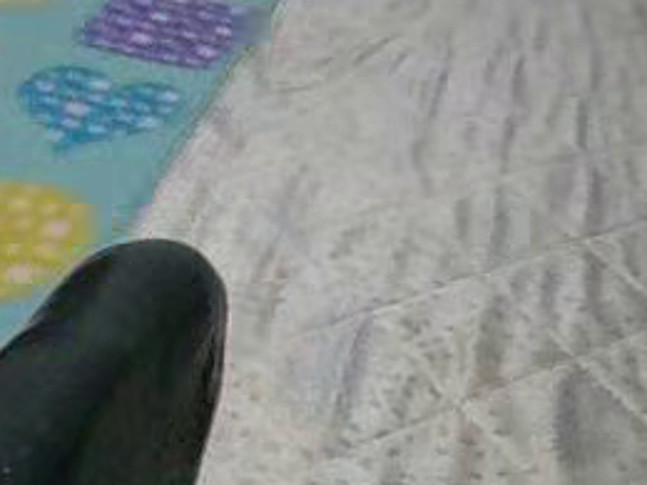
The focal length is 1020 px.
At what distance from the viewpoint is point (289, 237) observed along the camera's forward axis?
71.7 cm

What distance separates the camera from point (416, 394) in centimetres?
60.3

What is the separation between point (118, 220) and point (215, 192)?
2.93 inches

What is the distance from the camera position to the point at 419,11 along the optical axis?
3.417ft

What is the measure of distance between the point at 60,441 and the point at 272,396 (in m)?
0.530

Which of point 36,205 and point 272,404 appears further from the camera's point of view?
point 36,205

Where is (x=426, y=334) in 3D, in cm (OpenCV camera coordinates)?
(6.8, 5.9, 64.7)

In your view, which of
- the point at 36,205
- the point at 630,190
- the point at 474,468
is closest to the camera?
the point at 474,468

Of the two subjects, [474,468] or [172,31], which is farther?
[172,31]

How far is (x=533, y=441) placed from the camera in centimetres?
58.0

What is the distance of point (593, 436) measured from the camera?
587mm

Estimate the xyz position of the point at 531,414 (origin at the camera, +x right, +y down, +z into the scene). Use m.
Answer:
(0.126, 0.104, 0.596)

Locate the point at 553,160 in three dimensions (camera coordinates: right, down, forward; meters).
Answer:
(0.195, -0.069, 0.835)

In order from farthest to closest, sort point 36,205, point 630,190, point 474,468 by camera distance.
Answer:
1. point 630,190
2. point 36,205
3. point 474,468

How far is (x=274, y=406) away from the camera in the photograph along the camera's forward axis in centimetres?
58.9

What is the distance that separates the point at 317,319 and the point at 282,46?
14.81 inches

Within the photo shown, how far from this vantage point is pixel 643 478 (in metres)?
0.563

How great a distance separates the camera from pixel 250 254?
0.698 metres

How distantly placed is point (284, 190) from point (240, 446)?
24.8cm

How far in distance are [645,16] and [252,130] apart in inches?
21.14

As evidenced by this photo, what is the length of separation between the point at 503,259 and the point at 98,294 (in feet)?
2.118

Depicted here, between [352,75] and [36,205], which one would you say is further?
[352,75]

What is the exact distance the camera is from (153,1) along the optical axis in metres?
0.985
